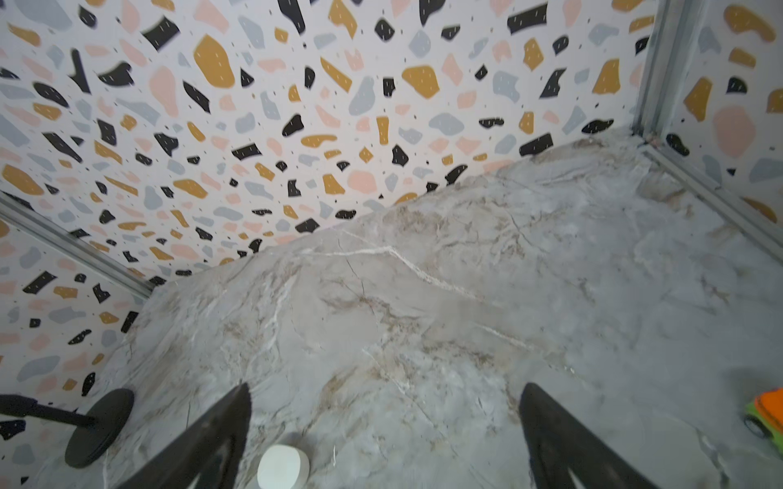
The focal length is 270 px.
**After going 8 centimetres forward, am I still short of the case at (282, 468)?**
yes

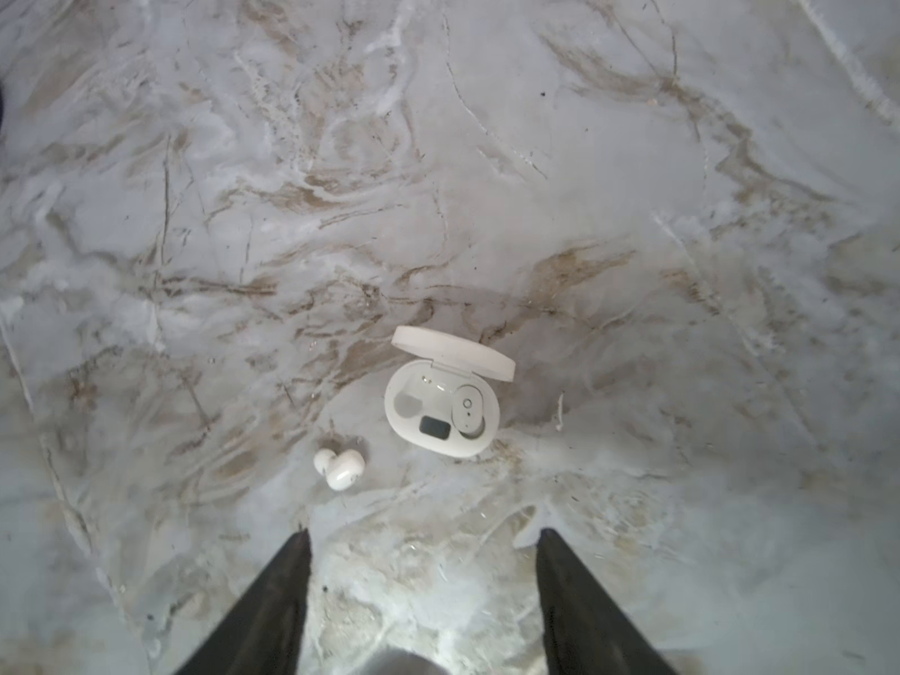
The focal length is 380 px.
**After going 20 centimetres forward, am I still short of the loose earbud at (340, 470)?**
no

